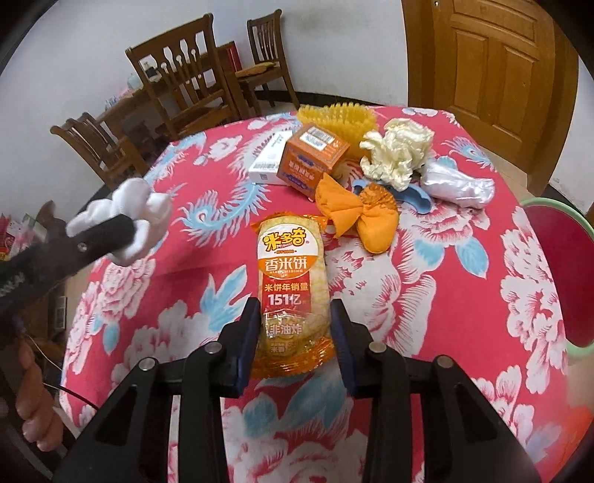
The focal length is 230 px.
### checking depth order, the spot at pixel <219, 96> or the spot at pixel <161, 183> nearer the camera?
Looks like the spot at pixel <161, 183>.

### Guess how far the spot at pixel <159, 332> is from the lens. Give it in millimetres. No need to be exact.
Around 167mm.

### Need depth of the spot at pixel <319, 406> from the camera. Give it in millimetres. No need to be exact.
Depth: 116mm.

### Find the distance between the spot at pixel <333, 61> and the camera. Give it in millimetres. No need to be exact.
Approximately 1184mm.

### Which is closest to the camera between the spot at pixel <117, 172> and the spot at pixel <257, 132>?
It looks like the spot at pixel <257, 132> is nearer.

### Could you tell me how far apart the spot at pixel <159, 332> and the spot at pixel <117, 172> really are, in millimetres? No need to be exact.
It's about 1372mm.

